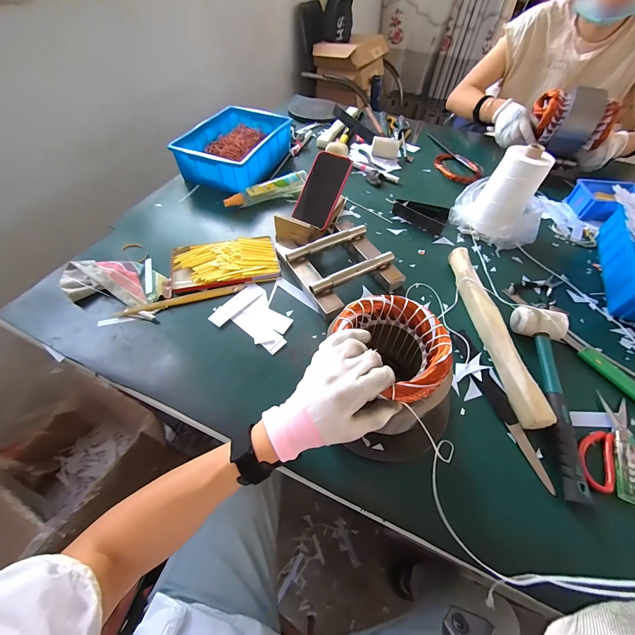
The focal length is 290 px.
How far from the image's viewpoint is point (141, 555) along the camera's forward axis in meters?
0.273

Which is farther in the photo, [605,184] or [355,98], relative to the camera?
[355,98]

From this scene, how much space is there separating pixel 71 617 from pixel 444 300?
1.903 ft

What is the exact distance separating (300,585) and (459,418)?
2.563 ft

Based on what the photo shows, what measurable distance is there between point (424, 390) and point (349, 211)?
511 millimetres

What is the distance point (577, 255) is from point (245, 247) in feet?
2.293

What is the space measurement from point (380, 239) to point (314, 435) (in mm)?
477

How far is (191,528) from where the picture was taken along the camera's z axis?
0.976 ft

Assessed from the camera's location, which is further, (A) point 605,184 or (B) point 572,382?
(A) point 605,184

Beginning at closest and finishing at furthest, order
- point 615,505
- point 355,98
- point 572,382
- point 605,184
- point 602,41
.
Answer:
point 615,505 < point 572,382 < point 605,184 < point 602,41 < point 355,98

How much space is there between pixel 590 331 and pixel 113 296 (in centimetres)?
84.0

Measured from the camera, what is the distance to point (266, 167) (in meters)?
0.730

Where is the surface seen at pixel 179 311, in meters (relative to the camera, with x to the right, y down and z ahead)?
(-0.238, -0.011, 0.498)

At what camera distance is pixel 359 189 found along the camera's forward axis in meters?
0.740

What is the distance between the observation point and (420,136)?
91.4cm

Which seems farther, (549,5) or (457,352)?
(549,5)

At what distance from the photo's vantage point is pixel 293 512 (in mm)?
943

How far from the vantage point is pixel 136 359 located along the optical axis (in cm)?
43.9

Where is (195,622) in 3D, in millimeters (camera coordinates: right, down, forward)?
(-154, 386, 365)

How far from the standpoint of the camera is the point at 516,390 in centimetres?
41.1

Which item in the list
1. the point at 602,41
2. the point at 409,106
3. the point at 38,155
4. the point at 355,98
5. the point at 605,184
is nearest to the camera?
the point at 605,184

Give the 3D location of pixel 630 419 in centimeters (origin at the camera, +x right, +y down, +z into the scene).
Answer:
(45.1, 14.8, 41.7)

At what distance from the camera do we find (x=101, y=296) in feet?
1.657
